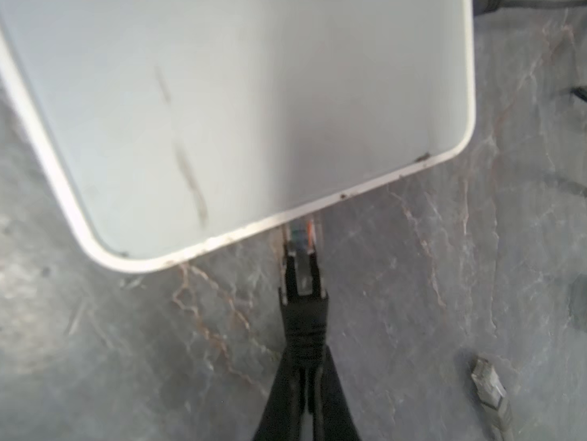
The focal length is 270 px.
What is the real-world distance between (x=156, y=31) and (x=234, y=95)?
0.022m

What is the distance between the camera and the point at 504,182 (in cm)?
12.4

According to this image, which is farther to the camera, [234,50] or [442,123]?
[442,123]

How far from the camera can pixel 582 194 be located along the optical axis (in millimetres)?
154

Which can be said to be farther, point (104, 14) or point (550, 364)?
point (550, 364)

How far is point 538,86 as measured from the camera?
120mm

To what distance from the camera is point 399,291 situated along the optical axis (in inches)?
4.45

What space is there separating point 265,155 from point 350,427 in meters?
0.067

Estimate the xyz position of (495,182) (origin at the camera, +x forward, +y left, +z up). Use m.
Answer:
(0.122, -0.095, 0.017)

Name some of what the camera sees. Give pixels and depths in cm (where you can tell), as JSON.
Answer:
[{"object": "plug", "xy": [302, 263]}, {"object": "switch", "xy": [226, 101], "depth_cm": 7.2}]

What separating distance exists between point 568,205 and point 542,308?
2.37 inches

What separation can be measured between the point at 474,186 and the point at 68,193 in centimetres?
14.3

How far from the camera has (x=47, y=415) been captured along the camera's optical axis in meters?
0.074

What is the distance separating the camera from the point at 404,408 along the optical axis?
13.0 centimetres

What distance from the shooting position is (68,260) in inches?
2.69

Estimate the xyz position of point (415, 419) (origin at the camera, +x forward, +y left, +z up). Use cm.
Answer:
(13.5, -6.0, -9.1)

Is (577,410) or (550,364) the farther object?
(577,410)

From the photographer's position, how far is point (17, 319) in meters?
0.067
